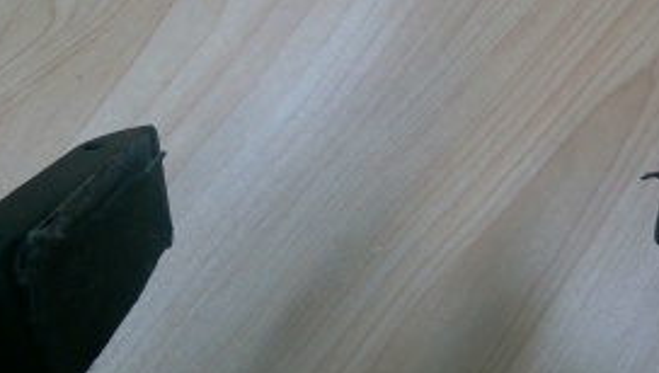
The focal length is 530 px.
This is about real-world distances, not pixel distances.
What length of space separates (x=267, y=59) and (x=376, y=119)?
0.04m

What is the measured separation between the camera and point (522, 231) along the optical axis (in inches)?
5.22

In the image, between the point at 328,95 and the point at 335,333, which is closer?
the point at 335,333

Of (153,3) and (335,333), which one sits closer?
(335,333)

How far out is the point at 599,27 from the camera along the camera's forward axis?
150mm

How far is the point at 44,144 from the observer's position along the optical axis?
15.4 cm

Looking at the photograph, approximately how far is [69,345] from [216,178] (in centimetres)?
8.0

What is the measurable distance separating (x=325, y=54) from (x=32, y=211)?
0.10 meters

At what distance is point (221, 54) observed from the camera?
6.24 inches

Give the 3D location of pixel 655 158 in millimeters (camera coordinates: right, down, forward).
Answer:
(89, -7, 135)

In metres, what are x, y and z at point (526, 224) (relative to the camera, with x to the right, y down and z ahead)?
(0.051, 0.010, 0.133)

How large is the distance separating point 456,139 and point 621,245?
0.05 metres

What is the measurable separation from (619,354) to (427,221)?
0.06 m

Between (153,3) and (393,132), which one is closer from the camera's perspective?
(393,132)

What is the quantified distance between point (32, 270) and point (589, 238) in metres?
0.12

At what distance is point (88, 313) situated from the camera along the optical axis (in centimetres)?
7.3

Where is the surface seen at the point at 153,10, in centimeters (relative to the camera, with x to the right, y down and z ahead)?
(-5.5, -5.5, 16.6)

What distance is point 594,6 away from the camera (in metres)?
0.15

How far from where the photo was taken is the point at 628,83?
14.3 centimetres

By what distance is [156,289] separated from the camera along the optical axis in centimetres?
13.7

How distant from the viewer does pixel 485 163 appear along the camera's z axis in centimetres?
13.9
